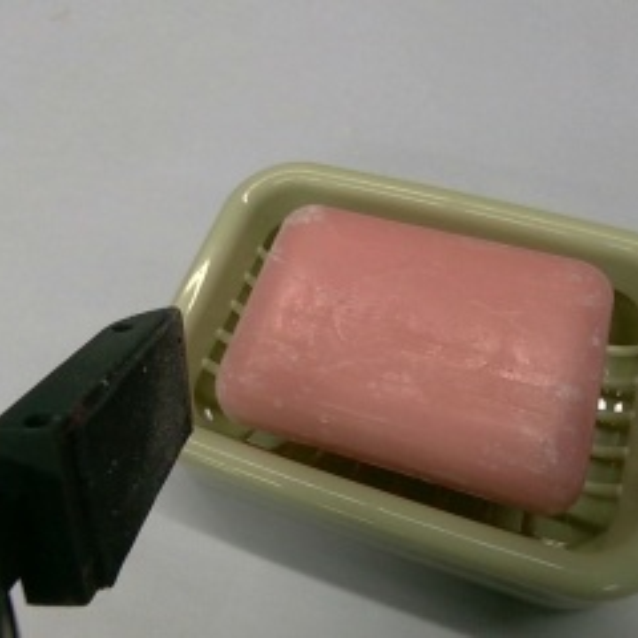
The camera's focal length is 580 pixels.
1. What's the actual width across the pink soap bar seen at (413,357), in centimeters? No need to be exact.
The pink soap bar seen at (413,357): about 5 cm.
